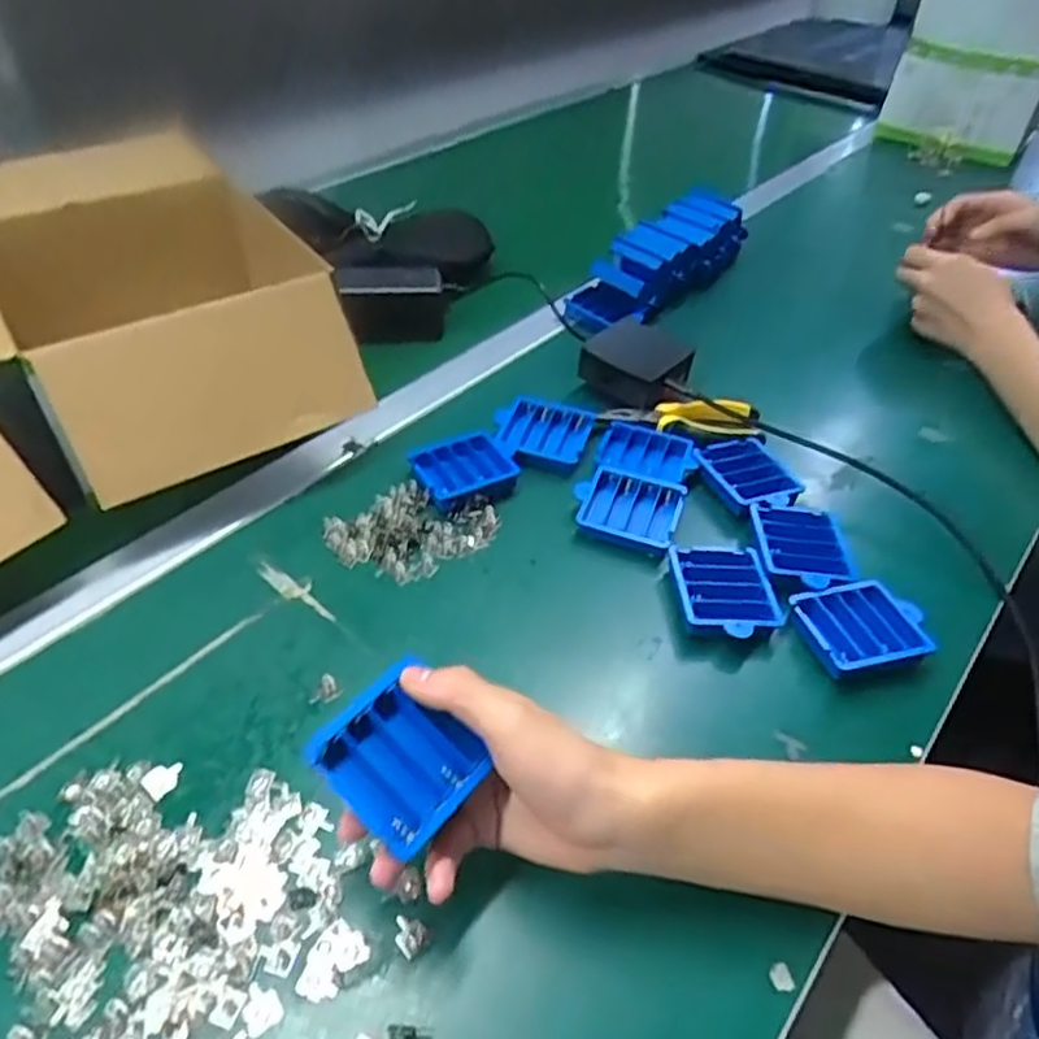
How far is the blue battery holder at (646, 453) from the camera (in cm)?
61.5
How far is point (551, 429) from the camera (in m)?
0.621
